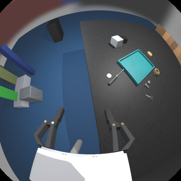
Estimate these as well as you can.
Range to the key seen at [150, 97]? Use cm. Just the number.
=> 29.0
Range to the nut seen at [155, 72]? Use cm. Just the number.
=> 31.3
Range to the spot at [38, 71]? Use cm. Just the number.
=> 133.1
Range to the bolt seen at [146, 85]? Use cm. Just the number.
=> 30.2
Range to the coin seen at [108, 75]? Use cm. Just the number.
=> 33.1
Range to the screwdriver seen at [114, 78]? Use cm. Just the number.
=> 31.4
